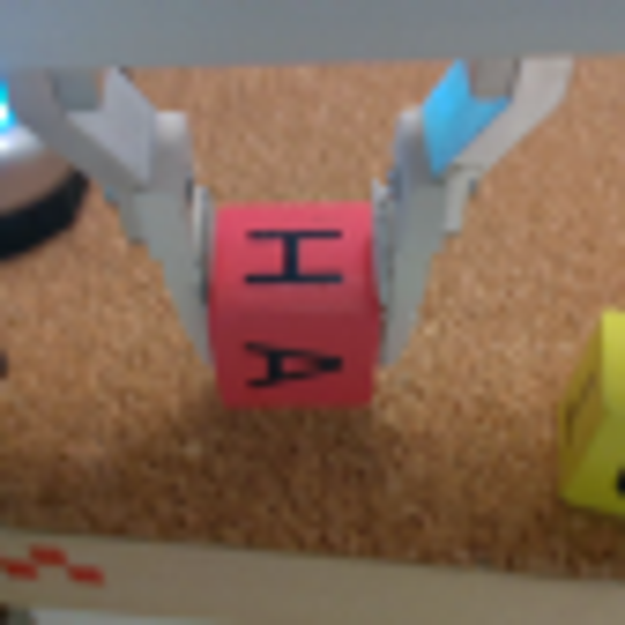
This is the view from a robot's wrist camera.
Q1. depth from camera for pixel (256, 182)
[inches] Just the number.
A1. 11.3

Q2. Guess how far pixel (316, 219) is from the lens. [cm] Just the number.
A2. 18.7

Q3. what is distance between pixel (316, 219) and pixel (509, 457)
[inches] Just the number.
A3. 3.1

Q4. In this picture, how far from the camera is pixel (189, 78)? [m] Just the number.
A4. 0.339

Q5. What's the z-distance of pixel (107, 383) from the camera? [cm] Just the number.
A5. 21.1

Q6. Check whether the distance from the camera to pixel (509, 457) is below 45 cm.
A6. yes

